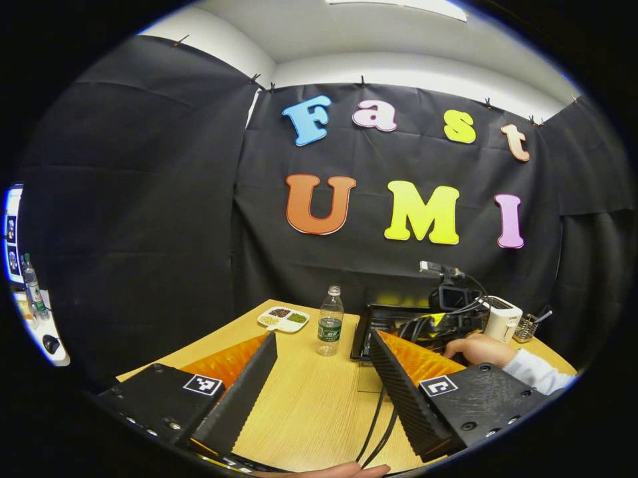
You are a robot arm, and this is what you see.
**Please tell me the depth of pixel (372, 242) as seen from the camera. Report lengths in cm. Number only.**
83.4

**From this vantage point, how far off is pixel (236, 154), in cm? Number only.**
85.5

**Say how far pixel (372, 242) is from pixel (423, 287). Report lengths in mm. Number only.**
300

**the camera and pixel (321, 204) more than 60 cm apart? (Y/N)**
Y

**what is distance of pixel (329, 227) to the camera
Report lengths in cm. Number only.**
87.3

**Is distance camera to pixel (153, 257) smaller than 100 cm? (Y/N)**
Y

